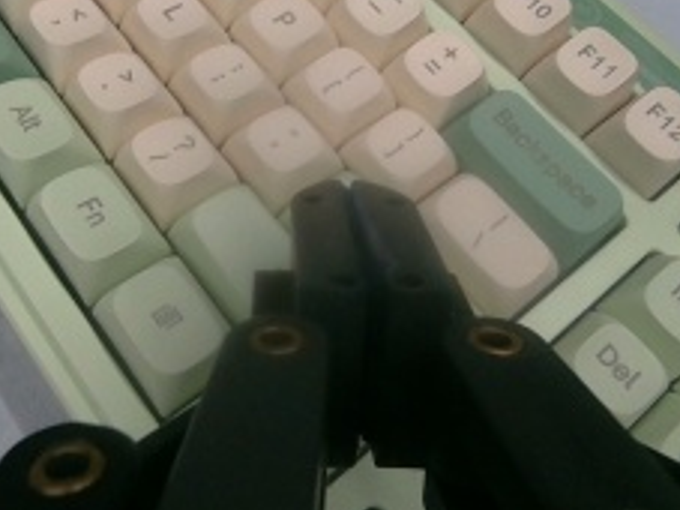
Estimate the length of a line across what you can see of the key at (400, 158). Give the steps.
Physical span ≈ 1.7 cm
Opposite edges: (375, 123), (426, 194)
Span in the image = √((426 - 375)² + (194 - 123)²) = 87 px
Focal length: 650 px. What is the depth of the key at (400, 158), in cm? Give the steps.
Depth = focal length · physical span / span in the image = 650 · 1.7 / 87 = 12.7 cm
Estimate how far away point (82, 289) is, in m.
0.113
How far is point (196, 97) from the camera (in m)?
0.129
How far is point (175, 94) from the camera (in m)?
0.133
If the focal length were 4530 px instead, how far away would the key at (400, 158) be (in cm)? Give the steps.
Depth = focal length · physical span / span in the image = 4530 · 1.7 / 87 = 88.5 cm
